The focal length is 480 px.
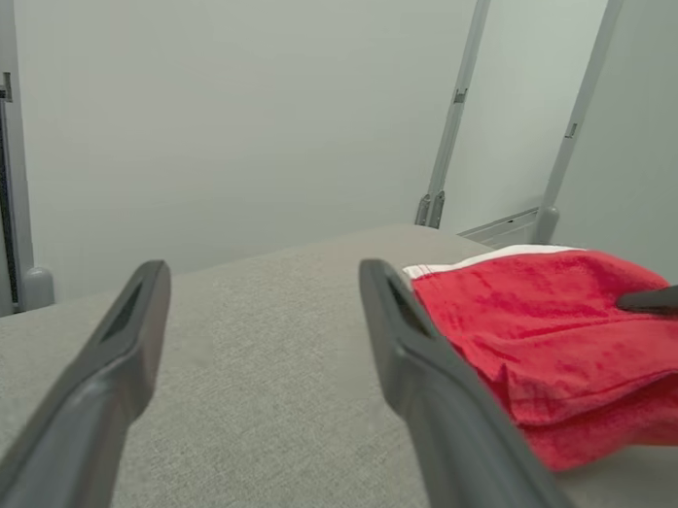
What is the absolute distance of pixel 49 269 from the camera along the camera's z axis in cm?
61.7

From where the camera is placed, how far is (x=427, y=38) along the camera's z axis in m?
1.01

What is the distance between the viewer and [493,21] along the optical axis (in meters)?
1.11

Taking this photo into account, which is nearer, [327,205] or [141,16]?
[141,16]

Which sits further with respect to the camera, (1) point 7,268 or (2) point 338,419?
(1) point 7,268

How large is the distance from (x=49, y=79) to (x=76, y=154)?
100 millimetres

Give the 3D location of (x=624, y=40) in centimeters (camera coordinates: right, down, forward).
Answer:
(50.6, -38.3, 89.7)

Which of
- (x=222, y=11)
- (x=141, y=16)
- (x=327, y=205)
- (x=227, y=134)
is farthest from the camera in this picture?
(x=327, y=205)

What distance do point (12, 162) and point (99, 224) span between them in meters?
0.15

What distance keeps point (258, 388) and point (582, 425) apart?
17.6 centimetres

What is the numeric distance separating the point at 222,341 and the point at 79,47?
0.45 meters

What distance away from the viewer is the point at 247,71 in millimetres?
727

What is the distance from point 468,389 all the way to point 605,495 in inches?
10.00

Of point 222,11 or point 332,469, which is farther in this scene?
point 222,11

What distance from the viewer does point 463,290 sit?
1.137 feet

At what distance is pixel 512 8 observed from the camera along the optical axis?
1131mm

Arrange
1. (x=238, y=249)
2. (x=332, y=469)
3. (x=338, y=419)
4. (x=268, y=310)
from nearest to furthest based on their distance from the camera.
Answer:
(x=332, y=469), (x=338, y=419), (x=268, y=310), (x=238, y=249)

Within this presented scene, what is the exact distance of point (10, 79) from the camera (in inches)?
19.52

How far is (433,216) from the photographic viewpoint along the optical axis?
4.197 feet

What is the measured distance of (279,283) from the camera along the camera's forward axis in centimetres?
42.6

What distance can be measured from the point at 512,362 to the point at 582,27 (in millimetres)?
1266

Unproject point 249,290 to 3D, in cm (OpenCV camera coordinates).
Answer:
(-7.6, 3.2, 40.3)

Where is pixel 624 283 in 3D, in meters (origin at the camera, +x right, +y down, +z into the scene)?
(0.179, 0.018, 0.324)
